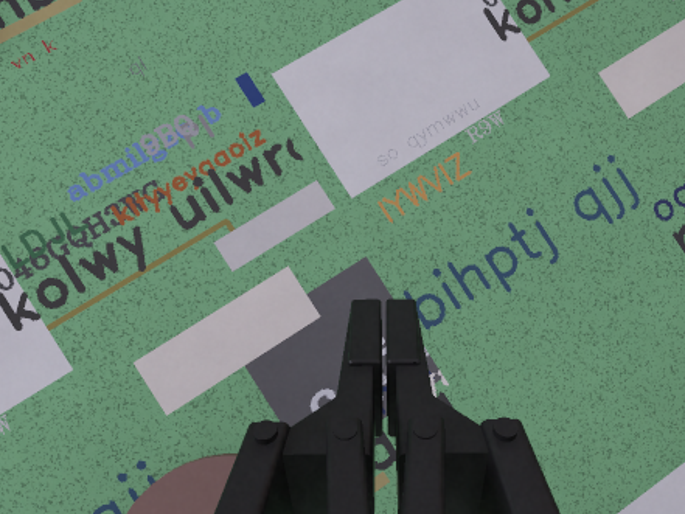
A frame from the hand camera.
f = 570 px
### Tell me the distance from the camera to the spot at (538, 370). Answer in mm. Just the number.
242

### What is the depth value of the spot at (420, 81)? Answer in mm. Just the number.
256

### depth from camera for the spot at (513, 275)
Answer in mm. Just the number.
247

